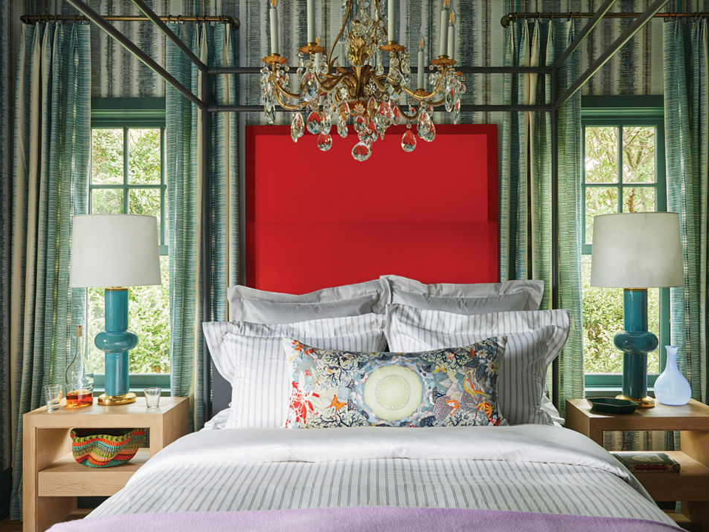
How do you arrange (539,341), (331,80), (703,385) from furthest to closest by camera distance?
(703,385)
(539,341)
(331,80)

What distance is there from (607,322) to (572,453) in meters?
1.75

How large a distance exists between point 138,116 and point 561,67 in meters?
2.28

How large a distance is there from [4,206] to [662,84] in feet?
11.5

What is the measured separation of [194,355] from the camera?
3.28 m

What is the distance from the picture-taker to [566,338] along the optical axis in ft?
8.53

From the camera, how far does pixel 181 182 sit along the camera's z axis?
10.8 feet

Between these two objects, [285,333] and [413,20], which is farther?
[413,20]

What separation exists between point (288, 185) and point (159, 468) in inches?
67.0

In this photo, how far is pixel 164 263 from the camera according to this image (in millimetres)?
3571

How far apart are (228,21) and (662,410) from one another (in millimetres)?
2851

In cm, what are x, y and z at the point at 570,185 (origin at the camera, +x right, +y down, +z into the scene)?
(113, -42, 320)

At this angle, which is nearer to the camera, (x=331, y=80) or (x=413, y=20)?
(x=331, y=80)

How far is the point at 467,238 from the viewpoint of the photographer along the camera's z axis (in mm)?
3239

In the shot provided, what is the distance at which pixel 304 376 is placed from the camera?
2265 mm

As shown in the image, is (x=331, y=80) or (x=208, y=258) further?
(x=208, y=258)

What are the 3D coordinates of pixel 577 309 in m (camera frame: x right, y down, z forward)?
(1.14, 0.22, 3.15)

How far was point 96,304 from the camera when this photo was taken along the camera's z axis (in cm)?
359

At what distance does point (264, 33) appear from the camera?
3355mm

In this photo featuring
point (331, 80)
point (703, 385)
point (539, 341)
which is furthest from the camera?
point (703, 385)

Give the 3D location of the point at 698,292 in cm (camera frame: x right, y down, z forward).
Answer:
(178, 14, 314)

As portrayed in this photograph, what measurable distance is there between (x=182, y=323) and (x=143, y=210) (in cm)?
72

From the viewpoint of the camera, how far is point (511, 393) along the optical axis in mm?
2407
